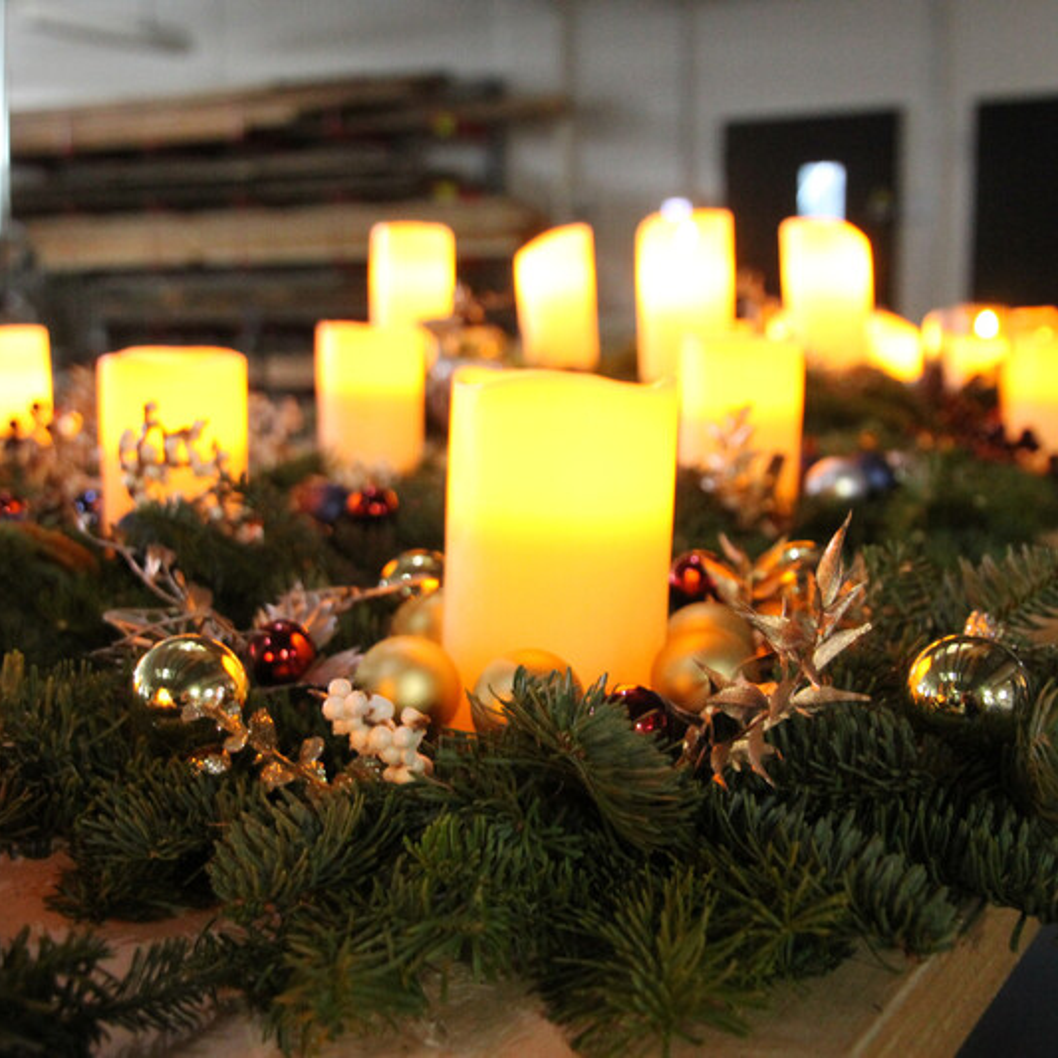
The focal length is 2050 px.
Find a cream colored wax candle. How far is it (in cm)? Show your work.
Pixel: (558, 523)
Edges: (562, 372), (582, 681)
Size in the image = √((582 − 562)² + (681 − 372)²) = 310 px
Physical size ≈ 13.9 cm
Distance from the camera = focal length × physical size ÷ size in the image = 2050 × 13.9 ÷ 310 = 91.9 cm
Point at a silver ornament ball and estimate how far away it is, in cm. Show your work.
Pixel: (191, 677)
Edges: (133, 673), (249, 683)
Size in the image = √((249 − 133)² + (683 − 673)²) = 116 px
Physical size ≈ 4.8 cm
Distance from the camera = focal length × physical size ÷ size in the image = 2050 × 4.8 ÷ 116 = 84.8 cm
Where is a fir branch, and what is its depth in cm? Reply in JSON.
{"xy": [34, 759], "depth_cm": 83.8}
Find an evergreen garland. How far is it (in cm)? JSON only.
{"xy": [612, 824], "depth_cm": 76.9}
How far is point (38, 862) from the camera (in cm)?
83.8
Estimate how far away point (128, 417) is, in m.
1.222
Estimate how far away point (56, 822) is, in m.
0.837
